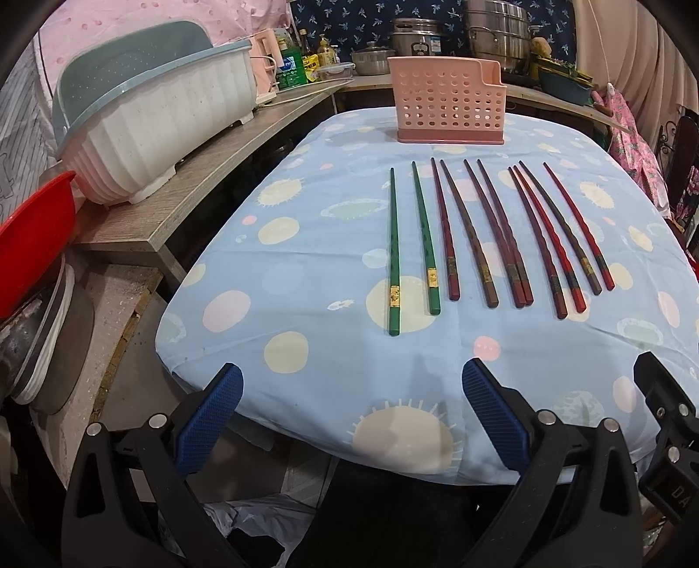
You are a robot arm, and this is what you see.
In this image, the depth of point x=428, y=461 is roughly 0.127 m.
In this image, the depth of point x=333, y=202 is roughly 0.298 m.
In this image, the depth of point x=423, y=244 is roughly 0.232 m.
In this image, the depth of point x=573, y=354 is roughly 0.138 m.
